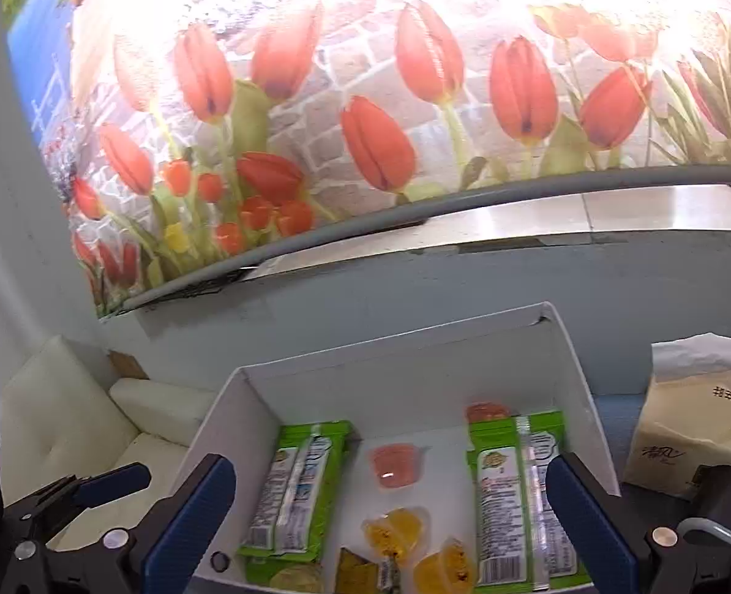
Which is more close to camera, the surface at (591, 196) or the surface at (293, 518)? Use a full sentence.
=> Between the surface at (293, 518) and the surface at (591, 196), the nearer to the camera turns out to be the surface at (293, 518).
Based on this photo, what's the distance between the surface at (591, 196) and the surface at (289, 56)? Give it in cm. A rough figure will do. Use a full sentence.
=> The 3D distance between the surface at (591, 196) and the surface at (289, 56) comes to 36 centimeters.
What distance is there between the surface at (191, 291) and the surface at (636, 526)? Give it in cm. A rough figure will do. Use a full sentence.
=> The straight-line distance between the surface at (191, 291) and the surface at (636, 526) is 67 centimeters.
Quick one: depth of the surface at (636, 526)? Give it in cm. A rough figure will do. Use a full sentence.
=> The distance between the lens and the surface at (636, 526) is 6 centimeters.
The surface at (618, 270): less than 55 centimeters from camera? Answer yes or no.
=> Yes.
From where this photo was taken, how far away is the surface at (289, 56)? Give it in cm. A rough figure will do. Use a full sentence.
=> The range from the camera to the surface at (289, 56) is 31 centimeters.
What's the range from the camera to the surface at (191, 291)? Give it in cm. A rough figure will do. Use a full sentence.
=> The distance from the camera to the surface at (191, 291) is 61 centimeters.
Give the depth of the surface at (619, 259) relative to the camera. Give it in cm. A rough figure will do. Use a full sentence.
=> From the lens, the surface at (619, 259) is about 31 centimeters away.
